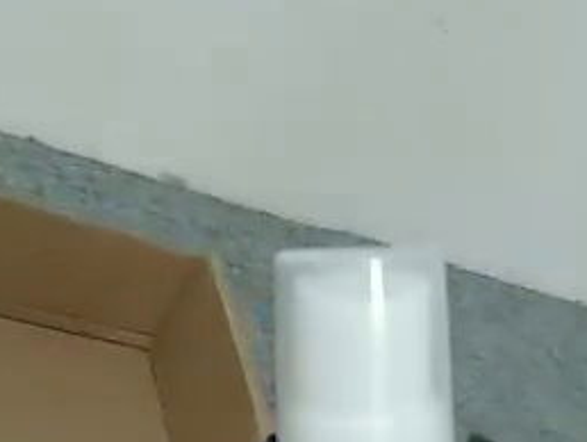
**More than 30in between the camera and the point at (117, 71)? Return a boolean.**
false

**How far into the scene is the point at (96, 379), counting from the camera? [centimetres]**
38.5cm

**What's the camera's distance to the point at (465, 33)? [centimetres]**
54.4cm

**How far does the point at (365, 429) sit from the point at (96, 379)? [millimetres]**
285mm

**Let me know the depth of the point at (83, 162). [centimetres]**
51.9cm

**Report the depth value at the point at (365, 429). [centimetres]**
11.4cm

